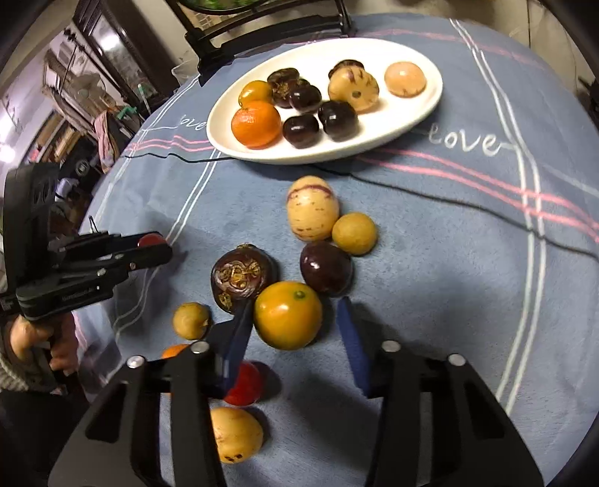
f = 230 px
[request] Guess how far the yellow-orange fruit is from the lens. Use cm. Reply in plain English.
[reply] The distance from the camera to the yellow-orange fruit is 11 centimetres.
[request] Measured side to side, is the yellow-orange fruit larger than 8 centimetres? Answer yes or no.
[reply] no
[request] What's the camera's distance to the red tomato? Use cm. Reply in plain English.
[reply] From the lens, the red tomato is about 11 centimetres away.
